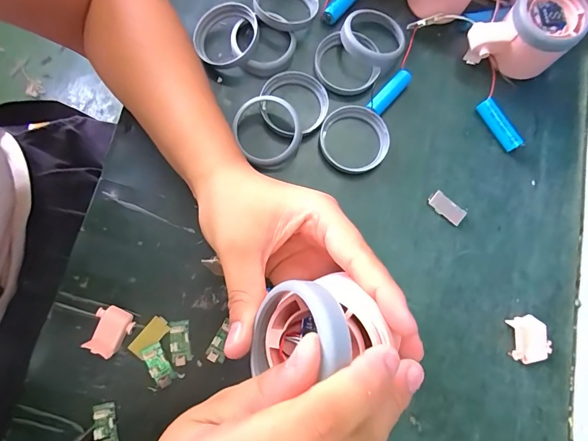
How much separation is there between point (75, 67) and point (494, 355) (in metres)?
1.317

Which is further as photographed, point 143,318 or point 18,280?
point 18,280

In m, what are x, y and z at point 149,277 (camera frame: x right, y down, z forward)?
(-0.114, 0.045, 0.286)

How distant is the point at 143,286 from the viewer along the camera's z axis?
0.284 meters

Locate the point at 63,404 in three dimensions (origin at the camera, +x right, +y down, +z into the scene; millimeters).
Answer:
(-169, 134, 263)

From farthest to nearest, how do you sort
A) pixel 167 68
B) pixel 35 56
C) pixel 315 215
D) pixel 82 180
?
pixel 35 56 → pixel 82 180 → pixel 167 68 → pixel 315 215

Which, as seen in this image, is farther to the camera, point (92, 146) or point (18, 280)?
point (92, 146)

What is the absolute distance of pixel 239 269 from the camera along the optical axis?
0.599 feet

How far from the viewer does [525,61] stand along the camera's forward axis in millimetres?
322

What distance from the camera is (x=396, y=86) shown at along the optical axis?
1.065 feet

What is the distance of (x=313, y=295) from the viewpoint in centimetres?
14.2

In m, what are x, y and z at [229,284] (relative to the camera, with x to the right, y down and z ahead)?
(-0.032, 0.032, 0.180)

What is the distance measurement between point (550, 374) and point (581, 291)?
0.072m

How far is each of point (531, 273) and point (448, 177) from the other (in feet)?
0.336

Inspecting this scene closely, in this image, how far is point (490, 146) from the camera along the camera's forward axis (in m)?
0.326

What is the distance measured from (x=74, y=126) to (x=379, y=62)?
351 millimetres

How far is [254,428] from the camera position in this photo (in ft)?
0.377

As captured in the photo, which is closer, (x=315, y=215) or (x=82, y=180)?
(x=315, y=215)

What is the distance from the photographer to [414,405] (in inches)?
10.97

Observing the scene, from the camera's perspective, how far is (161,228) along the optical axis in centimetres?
29.4

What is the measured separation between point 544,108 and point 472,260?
0.157 m

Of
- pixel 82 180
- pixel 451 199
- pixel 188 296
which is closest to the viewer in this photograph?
pixel 188 296

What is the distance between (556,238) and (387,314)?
0.755 ft
